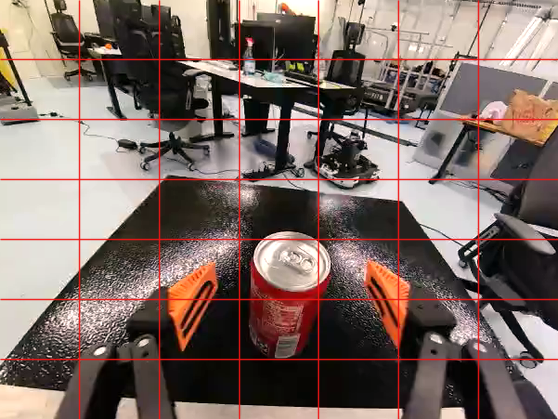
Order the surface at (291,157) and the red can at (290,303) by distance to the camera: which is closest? red can at (290,303)
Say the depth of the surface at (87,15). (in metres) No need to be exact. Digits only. 4.4
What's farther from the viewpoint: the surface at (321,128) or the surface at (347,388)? surface at (321,128)
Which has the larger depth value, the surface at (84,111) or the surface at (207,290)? surface at (84,111)
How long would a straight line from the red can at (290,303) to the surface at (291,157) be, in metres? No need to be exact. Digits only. 2.4
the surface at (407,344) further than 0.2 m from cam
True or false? false
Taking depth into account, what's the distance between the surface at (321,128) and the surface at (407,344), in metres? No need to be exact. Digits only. 2.4
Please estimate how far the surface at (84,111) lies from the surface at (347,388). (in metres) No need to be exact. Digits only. 4.3
